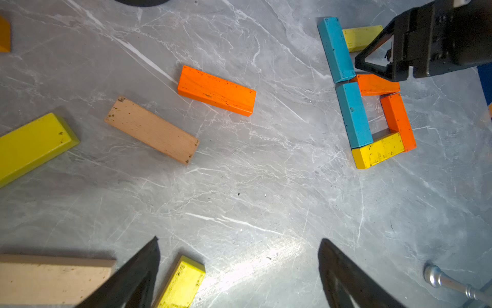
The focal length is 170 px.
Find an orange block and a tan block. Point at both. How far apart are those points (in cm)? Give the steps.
Orange block: at (217, 90), depth: about 19.7 cm
Tan block: at (53, 277), depth: about 14.7 cm
Gap in the image plane: about 21.3 cm
Depth gap = 19.7 - 14.7 = 5.0 cm
Total distance = sqrt(gap in the image plane^2 + depth gap^2) = sqrt(21.3^2 + 5.0^2) = 21.9 cm
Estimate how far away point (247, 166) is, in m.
0.212
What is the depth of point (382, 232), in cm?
26.2
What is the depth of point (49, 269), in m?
0.146
